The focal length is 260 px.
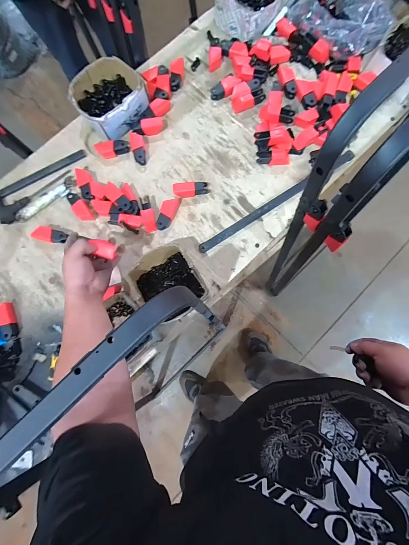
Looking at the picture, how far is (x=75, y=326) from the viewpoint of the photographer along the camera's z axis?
446 mm

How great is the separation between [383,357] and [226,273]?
1.134 feet

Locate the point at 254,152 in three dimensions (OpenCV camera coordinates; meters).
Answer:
(0.133, -0.319, 0.693)

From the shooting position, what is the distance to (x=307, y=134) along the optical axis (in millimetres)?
641

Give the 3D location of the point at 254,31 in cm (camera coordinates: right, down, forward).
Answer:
(13.9, -66.7, 72.4)

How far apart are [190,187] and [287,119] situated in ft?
1.00

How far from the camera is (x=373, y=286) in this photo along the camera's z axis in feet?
4.64

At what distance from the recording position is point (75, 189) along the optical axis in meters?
0.67

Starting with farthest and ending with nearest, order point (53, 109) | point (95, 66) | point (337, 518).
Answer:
point (53, 109) > point (95, 66) > point (337, 518)

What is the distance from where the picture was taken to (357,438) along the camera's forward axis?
0.28 metres

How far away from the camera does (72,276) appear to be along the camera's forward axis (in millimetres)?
457

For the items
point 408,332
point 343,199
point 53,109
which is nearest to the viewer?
point 343,199

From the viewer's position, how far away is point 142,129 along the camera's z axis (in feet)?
2.27

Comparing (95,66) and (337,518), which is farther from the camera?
(95,66)

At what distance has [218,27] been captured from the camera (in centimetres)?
78.4

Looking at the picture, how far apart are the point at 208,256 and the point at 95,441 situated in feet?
1.44

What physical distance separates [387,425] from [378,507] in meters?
0.08

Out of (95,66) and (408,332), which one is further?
(408,332)

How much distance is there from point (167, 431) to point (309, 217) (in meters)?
1.20

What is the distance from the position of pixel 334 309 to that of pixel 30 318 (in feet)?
4.39

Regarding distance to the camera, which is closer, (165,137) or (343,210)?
(343,210)

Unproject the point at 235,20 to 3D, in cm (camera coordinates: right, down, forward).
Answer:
(8.6, -70.1, 72.8)

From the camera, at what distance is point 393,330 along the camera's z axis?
1.32 meters
